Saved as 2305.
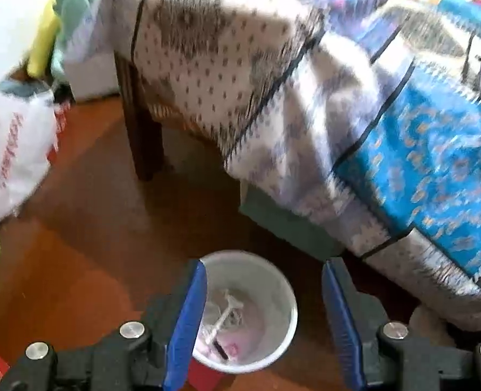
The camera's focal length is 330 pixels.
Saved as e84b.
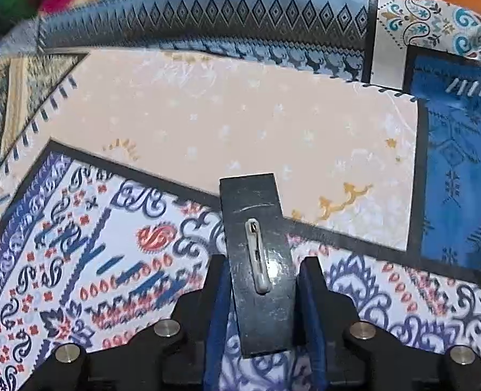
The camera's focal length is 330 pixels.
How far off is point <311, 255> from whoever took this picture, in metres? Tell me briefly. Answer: It's 0.114 m away.
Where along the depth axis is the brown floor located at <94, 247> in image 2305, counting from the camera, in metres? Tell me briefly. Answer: About 0.648 m.
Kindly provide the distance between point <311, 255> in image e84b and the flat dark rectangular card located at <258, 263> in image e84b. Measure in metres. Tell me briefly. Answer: Estimated: 0.019 m.
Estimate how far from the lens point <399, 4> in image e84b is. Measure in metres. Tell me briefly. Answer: 0.179 m or so.
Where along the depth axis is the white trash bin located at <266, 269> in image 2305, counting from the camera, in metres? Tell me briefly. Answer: Roughly 0.487 m from the viewpoint.
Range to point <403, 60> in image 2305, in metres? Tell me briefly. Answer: Its depth is about 0.366 m.
